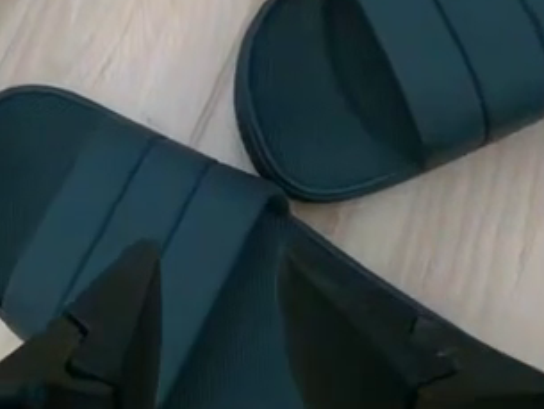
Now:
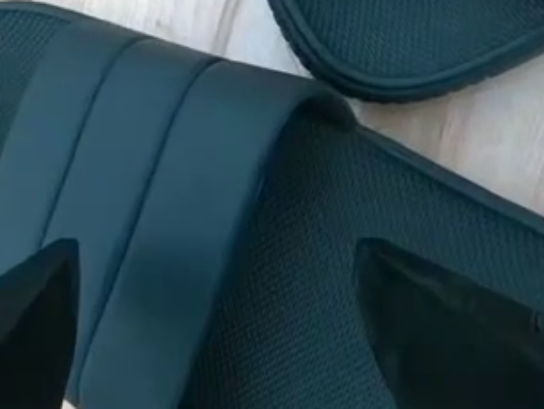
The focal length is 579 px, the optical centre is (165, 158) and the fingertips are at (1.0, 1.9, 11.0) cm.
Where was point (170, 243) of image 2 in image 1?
[177, 290]
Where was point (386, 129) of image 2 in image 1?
[306, 220]
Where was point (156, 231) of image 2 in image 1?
[168, 281]
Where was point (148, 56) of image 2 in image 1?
[168, 154]
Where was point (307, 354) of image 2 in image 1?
[249, 378]
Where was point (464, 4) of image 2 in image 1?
[357, 149]
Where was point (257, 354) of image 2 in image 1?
[219, 376]
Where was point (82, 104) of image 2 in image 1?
[119, 184]
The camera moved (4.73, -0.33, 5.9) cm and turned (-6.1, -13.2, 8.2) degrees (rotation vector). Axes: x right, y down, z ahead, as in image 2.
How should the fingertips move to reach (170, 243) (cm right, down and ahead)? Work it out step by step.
In image 1: (177, 290)
Lens distortion: small
Corrected for the turn = (177, 290) rotated by (6.1, 13.2, -8.2) degrees = (327, 217)
Shift in x = 327 - 170 = 157 px
Pixels from centre = 327 - 165 = 162 px
Depth = (focal length * move right - pixels from centre * move ahead) / shift = (579 * 4.73 - 162 * 5.9) / 157 = (2738.67 - 955.8) / 157 = 1782.87 / 157 = 11.4 cm
Right of the camera = (x - centre x) * depth / focal length = (170 - 165) * 11.4 / 579 = 0.1 cm
Down from the camera = (y - centre y) * depth / focal length = (243 - 158) * 11.4 / 579 = 1.7 cm
Offset = (right, down, depth) - fingertips = (0.1, 1.7, 11.4) - (1.0, 1.9, 11.0) = (-0.9, -0.2, 0.4) cm
If I closed now, would that point be between the fingertips? yes
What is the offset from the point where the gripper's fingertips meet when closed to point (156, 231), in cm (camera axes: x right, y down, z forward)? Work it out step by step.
In image 1: (168, 281)
Lens distortion: small
Corrected for the turn = (168, 281) rotated by (6.1, 13.2, -8.2) degrees = (316, 209)
Shift in x = 316 - 156 = 160 px
Pixels from centre = 316 - 165 = 151 px
Depth = (focal length * move right - pixels from centre * move ahead) / shift = (579 * 4.73 - 151 * 5.9) / 160 = (2738.67 - 890.9) / 160 = 1847.77 / 160 = 11.5 cm
Right of the camera = (x - centre x) * depth / focal length = (156 - 165) * 11.5 / 579 = -0.2 cm
Down from the camera = (y - centre y) * depth / focal length = (231 - 158) * 11.5 / 579 = 1.4 cm
Offset = (right, down, depth) - fingertips = (-0.2, 1.4, 11.5) - (1.0, 1.9, 11.0) = (-1.2, -0.5, 0.5) cm
If I closed now, would that point be between the fingertips? maybe
